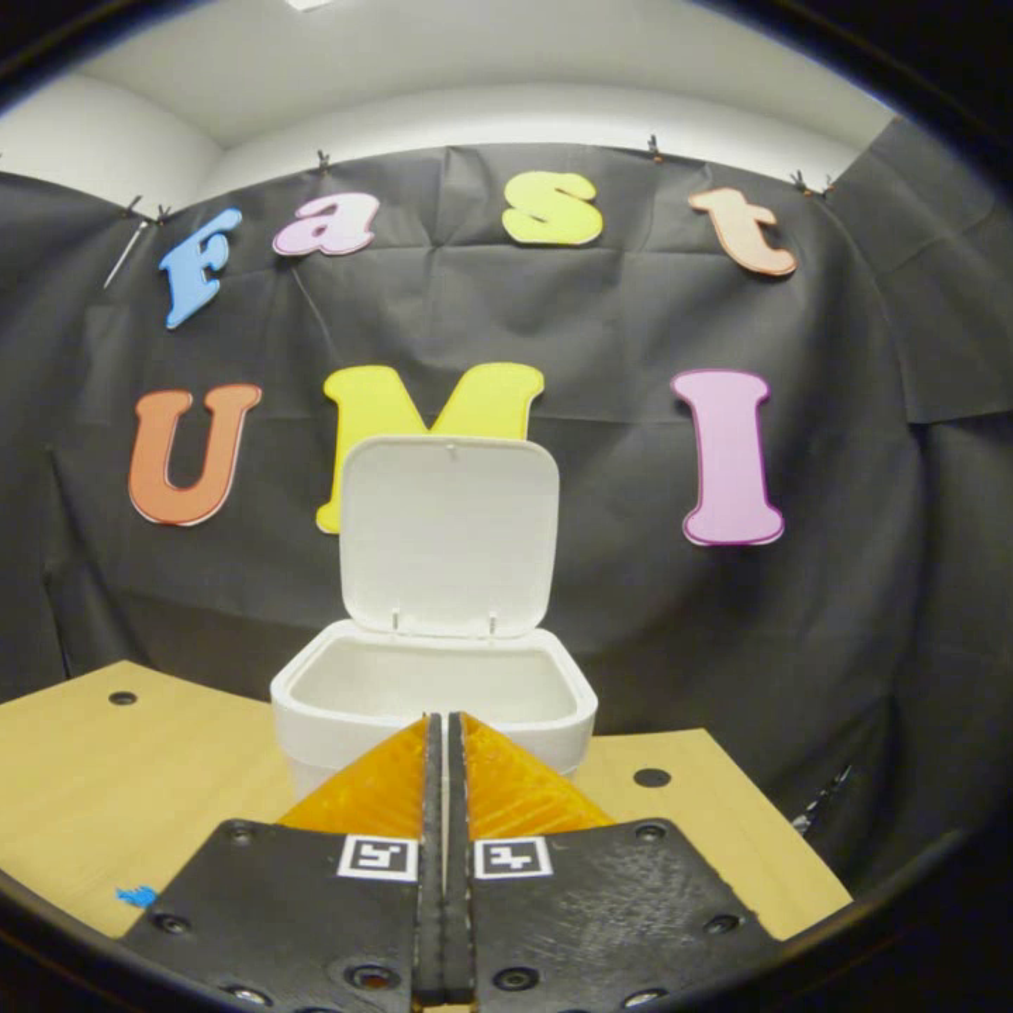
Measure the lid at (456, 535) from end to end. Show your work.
Real span ≈ 18.4 cm
Opposite edges: (340, 531), (554, 540)
Span in the image = √((554 − 340)² + (540 − 531)²) = 214 px
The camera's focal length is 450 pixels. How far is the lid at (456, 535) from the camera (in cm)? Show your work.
Distance = focal length × real span ÷ span in the image = 450 × 18.4 ÷ 214 = 38.7 cm
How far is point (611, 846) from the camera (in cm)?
6.0
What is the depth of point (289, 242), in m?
0.710
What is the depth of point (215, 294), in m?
0.729
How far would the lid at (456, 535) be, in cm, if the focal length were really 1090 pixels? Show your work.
Distance = focal length × real span ÷ span in the image = 1090 × 18.4 ÷ 214 = 93.7 cm
